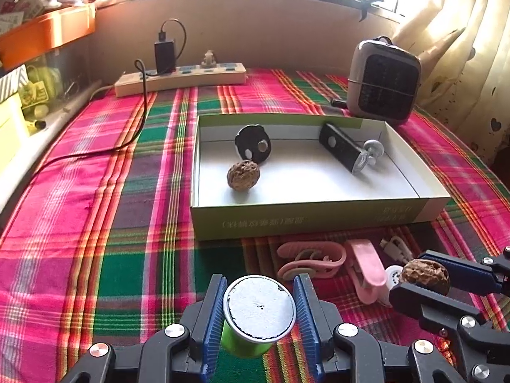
Query: At a constant speed, which of the spool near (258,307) or the walnut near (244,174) would the camera reach later if heading straight for it?
Result: the walnut
Query: Relative to the spool, does the walnut belong to the background or the foreground of the shot?
Result: the background
